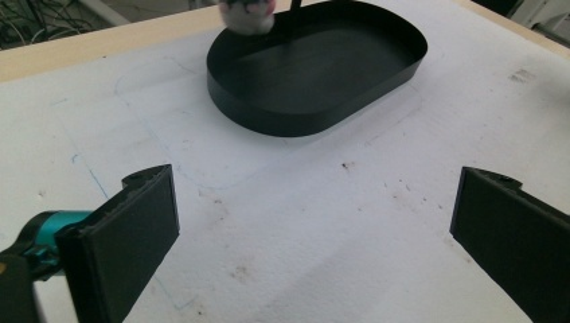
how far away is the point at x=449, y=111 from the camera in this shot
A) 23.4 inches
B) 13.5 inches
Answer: B)
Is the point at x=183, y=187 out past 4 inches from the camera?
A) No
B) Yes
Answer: B)
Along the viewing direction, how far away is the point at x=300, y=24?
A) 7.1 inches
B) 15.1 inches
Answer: B)
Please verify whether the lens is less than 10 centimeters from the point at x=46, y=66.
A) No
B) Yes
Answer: A)
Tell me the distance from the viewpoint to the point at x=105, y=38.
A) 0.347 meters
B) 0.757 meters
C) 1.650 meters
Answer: A)
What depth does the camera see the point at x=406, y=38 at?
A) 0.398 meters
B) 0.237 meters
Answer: A)
